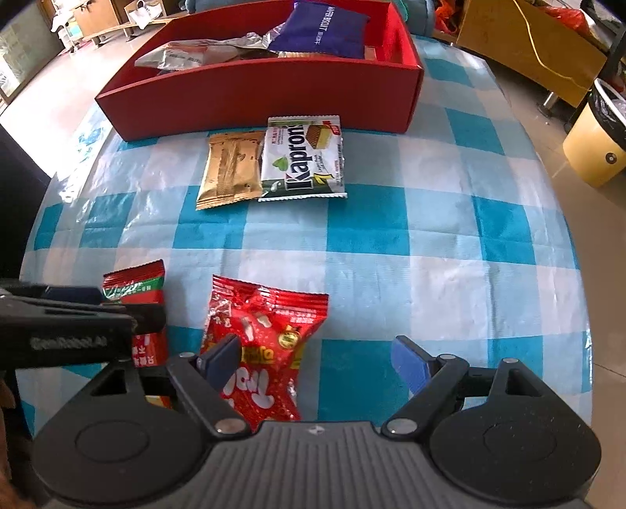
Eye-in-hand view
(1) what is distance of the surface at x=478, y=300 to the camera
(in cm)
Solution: 17.5 centimetres
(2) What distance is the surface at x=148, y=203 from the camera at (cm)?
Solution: 20.8 centimetres
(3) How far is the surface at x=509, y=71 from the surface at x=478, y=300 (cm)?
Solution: 115.2 centimetres
